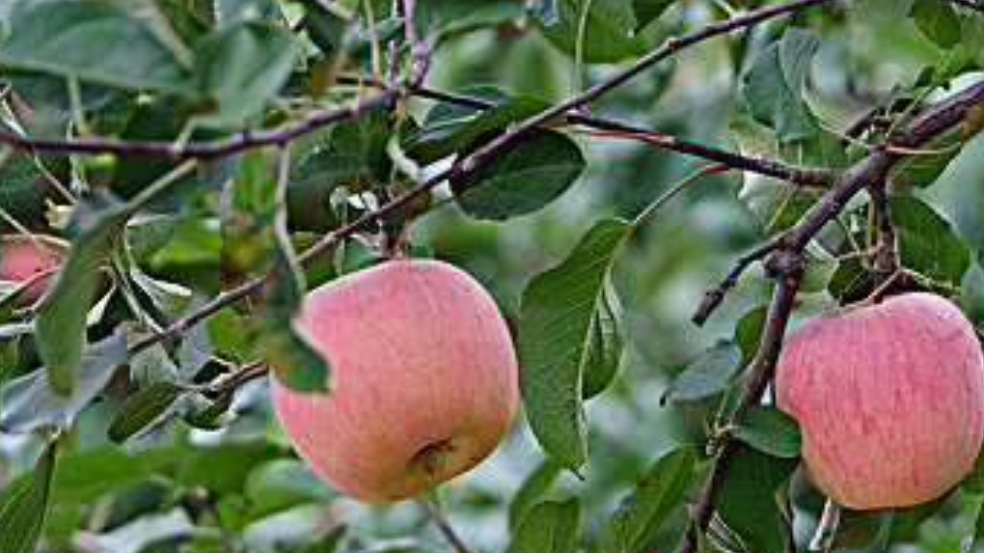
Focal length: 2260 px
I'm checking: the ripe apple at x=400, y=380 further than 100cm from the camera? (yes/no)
no

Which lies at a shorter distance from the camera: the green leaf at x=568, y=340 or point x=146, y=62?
point x=146, y=62

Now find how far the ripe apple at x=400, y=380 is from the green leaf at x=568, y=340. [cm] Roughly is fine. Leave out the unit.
7

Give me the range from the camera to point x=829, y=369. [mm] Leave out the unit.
744

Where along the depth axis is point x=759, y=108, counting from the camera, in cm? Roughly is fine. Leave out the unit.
78

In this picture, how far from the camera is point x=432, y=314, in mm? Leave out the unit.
717

